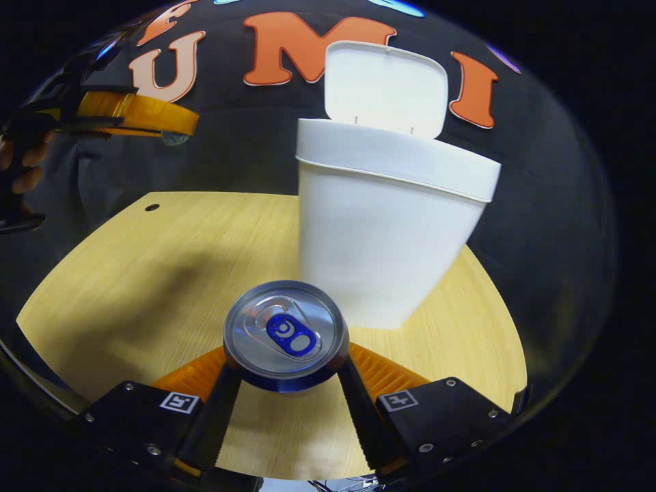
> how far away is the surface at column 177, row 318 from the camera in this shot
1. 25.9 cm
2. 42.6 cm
1. 25.9 cm
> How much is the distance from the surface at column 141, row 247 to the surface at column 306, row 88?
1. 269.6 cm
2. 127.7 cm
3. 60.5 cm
3. 60.5 cm
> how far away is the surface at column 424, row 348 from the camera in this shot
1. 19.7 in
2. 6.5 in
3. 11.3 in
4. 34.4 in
3. 11.3 in
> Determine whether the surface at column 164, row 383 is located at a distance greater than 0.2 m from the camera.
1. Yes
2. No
2. No
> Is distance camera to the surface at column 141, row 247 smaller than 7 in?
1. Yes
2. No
2. No
